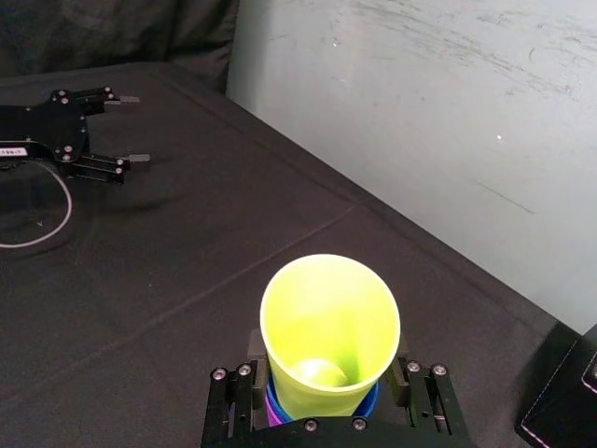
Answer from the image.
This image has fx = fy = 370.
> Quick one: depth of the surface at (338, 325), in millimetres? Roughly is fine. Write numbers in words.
One hundred eighty-five millimetres.
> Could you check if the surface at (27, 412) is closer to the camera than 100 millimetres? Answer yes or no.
No.
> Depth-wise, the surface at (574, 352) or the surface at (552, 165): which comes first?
The surface at (574, 352).
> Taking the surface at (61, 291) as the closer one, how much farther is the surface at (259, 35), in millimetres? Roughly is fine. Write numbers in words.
Six hundred forty-three millimetres.
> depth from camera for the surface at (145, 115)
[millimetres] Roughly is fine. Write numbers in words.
Five hundred ninety-six millimetres.
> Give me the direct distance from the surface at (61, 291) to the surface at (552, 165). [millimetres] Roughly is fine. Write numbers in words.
Six hundred sixty millimetres.
